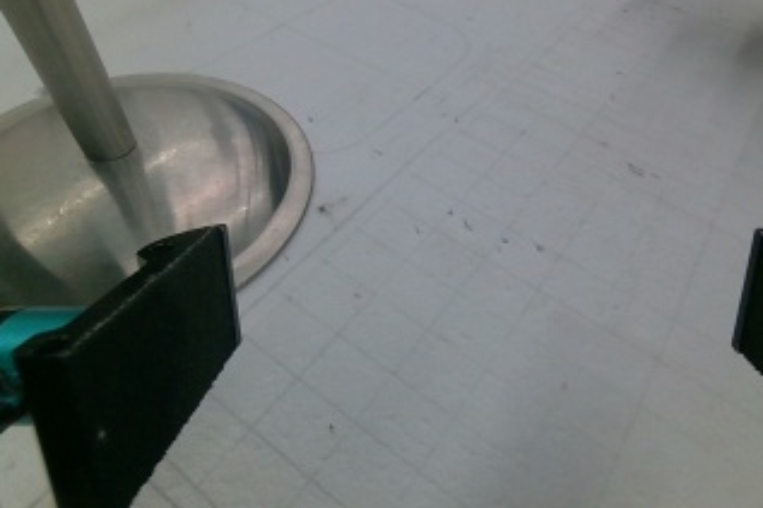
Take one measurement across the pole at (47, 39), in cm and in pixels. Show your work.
Actual size ≈ 1.9 cm
Opposite edges: (25, 52), (82, 20)
Size in the image = sqrt((82 - 25)^2 + (52 - 20)^2) = 65 px
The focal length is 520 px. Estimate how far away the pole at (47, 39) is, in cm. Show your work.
Distance = focal length * actual size / size in the image = 520 * 1.9 / 65 = 15.2 cm
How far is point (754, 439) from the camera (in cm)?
16.6
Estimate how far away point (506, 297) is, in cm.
19.3
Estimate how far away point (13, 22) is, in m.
0.15
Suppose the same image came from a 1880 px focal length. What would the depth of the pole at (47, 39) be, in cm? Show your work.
Distance = focal length * actual size / size in the image = 1880 * 1.9 / 65 = 55.0 cm
